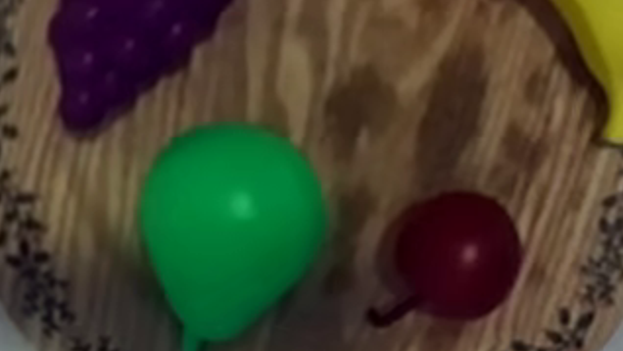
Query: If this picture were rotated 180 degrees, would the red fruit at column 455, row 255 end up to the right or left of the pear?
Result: Left.
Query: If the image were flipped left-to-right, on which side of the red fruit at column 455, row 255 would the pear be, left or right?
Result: Right.
